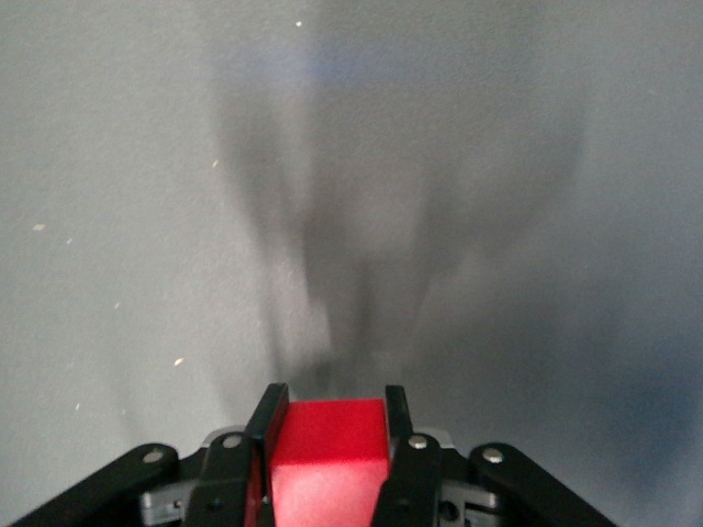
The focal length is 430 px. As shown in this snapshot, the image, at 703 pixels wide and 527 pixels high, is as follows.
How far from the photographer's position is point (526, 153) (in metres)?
0.173

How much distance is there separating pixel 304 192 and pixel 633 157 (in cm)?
13.7

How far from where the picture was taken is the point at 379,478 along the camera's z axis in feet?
0.402

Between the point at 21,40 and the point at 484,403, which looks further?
the point at 484,403

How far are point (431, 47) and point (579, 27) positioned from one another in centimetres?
5.5

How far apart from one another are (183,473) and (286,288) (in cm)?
9.4

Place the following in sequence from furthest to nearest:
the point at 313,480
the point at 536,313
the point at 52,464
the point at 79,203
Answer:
the point at 52,464
the point at 536,313
the point at 79,203
the point at 313,480

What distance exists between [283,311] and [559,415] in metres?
0.157

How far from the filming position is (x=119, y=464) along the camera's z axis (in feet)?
0.347

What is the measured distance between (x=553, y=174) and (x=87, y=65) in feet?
0.609

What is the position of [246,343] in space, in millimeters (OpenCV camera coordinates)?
(-51, 37, 202)

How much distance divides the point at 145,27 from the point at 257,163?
6.0 centimetres

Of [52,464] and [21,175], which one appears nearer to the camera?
[21,175]

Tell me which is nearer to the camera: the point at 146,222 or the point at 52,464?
the point at 146,222

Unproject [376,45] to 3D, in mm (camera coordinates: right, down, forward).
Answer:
(8, -81, 156)

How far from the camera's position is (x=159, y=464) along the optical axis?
106 millimetres

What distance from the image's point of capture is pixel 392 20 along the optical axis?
0.500 ft

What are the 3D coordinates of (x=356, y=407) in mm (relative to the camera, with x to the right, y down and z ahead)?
(1, 49, 145)

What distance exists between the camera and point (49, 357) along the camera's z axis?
0.201m

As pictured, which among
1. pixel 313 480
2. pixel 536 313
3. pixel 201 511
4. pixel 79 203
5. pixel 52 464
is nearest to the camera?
pixel 201 511

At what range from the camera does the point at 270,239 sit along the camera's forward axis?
7.20 inches

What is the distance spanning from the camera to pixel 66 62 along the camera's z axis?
0.504 ft

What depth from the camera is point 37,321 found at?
19.3cm
